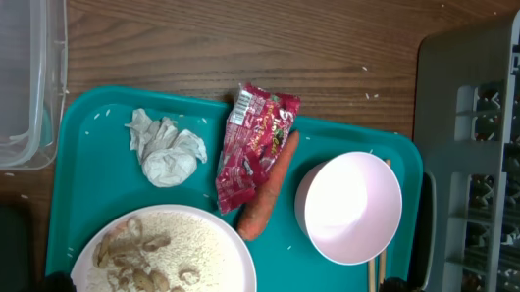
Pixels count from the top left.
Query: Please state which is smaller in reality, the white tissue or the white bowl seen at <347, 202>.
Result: white tissue
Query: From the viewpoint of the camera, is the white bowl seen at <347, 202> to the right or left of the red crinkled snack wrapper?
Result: right
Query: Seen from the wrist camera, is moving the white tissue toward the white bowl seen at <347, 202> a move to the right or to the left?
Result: right
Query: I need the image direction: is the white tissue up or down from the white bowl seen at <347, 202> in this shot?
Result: up
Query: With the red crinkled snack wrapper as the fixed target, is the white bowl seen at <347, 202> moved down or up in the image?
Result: up
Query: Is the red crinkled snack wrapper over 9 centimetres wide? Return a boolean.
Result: false
